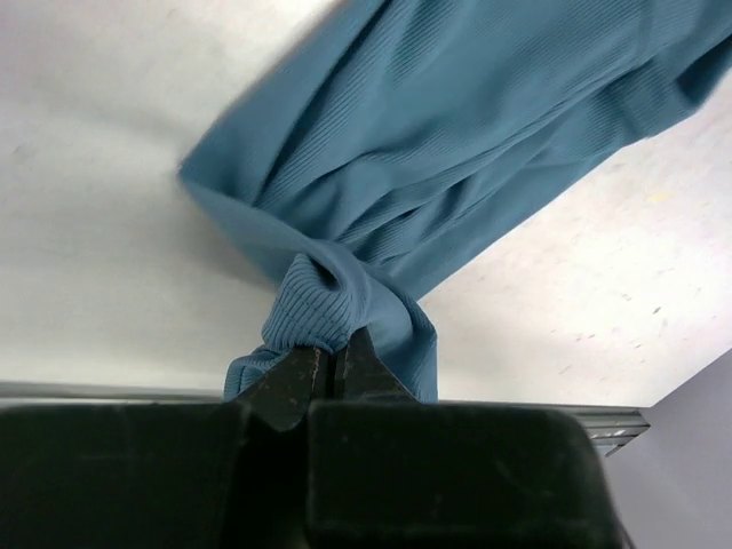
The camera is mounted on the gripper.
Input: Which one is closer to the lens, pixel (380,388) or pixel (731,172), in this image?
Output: Pixel (380,388) is closer.
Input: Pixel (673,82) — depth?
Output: About 0.207 m from the camera.
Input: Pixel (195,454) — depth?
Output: Roughly 0.033 m.
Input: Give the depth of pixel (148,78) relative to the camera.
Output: 0.155 m from the camera.
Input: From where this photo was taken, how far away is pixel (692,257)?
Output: Pixel (692,257) sits about 0.382 m away.
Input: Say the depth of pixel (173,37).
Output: Roughly 0.150 m from the viewpoint.
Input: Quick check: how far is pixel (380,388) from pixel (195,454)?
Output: The distance is about 0.058 m.
